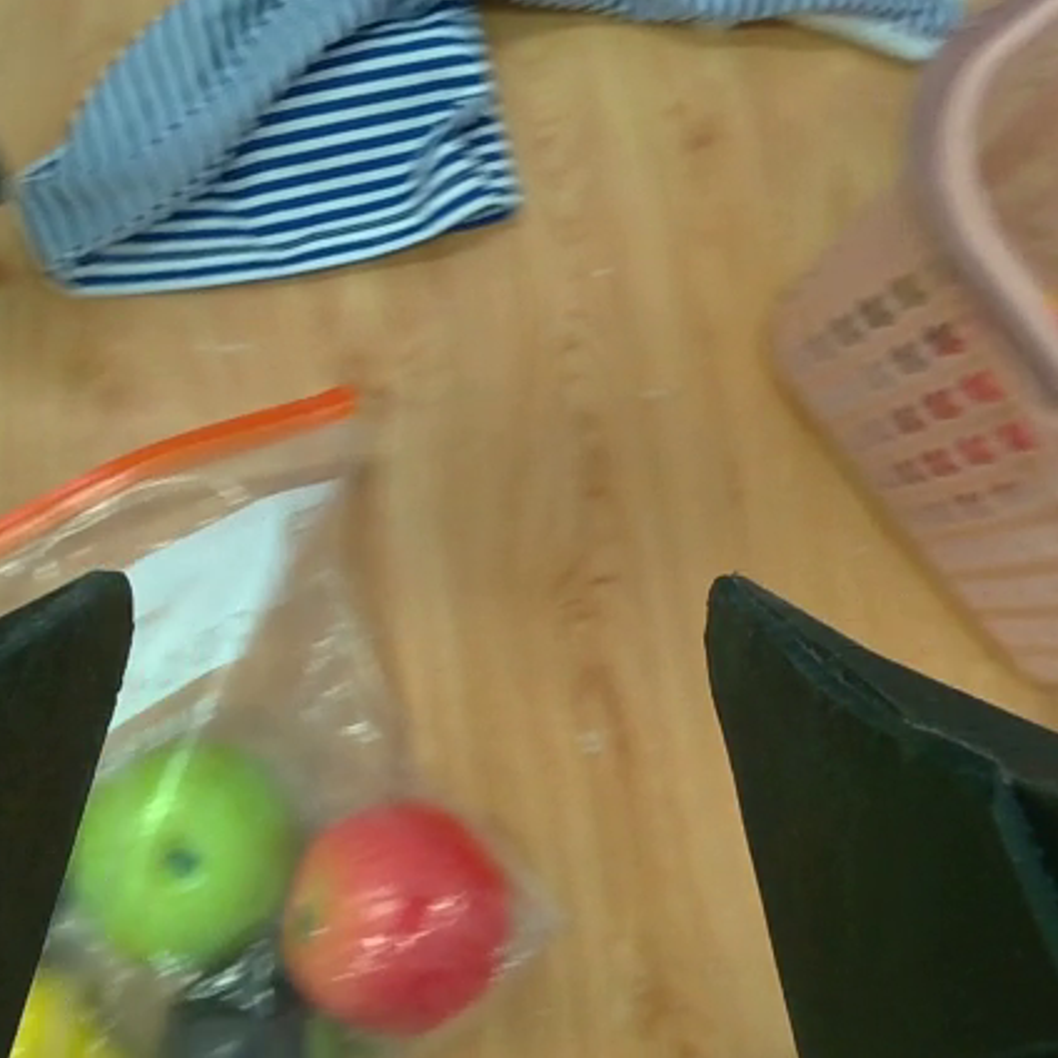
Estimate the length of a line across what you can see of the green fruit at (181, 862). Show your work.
Physical size: about 7.1 cm
Edge pixels: (158, 958), (211, 745)
Size in pixels = sqrt((211 - 158)^2 + (958 - 745)^2) = 219 px
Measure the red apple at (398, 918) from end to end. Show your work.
Physical size: about 7.8 cm
Edge pixels: (285, 918), (510, 918)
Size in pixels = 510 - 285 = 225 px
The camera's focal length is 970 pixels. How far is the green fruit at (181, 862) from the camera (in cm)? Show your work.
Depth = focal length * physical size / size in pixels = 970 * 7.1 / 219 = 31.4 cm
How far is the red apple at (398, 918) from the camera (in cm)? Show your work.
Depth = focal length * physical size / size in pixels = 970 * 7.8 / 225 = 33.6 cm
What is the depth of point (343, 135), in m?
0.443
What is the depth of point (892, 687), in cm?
9.8
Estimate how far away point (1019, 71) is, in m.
0.381
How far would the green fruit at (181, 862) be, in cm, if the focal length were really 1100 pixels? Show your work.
Depth = focal length * physical size / size in pixels = 1100 * 7.1 / 219 = 35.7 cm
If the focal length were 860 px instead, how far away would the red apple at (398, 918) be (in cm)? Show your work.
Depth = focal length * physical size / size in pixels = 860 * 7.8 / 225 = 29.8 cm
